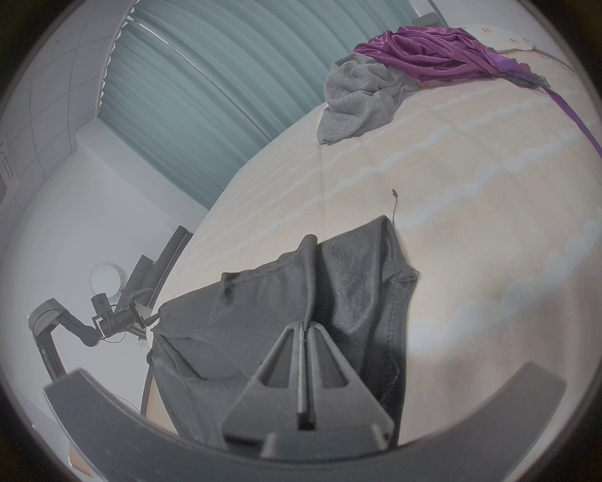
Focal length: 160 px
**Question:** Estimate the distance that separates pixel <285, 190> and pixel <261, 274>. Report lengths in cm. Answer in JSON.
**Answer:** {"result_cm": 16.7}

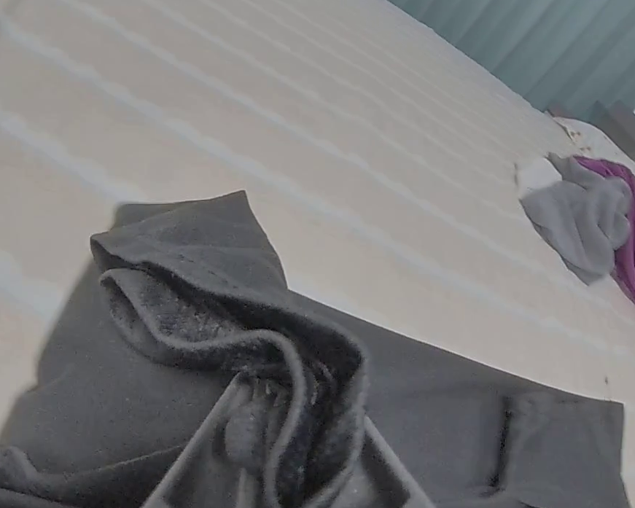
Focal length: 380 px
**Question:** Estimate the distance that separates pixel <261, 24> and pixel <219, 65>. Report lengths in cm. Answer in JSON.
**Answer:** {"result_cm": 15.4}

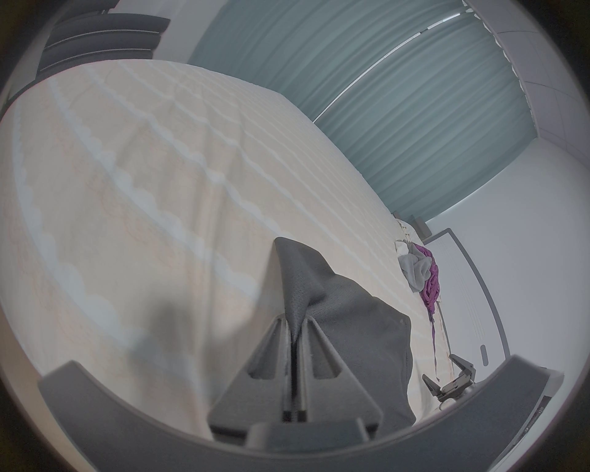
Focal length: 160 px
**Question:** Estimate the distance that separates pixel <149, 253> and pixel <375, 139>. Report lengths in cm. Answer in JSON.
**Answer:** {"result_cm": 172.3}

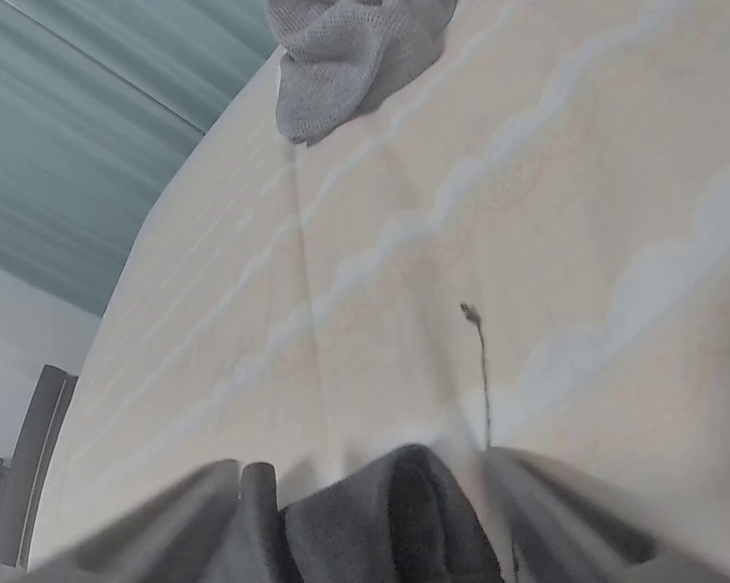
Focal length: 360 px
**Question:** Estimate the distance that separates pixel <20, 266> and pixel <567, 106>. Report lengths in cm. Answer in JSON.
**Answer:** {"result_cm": 279.2}

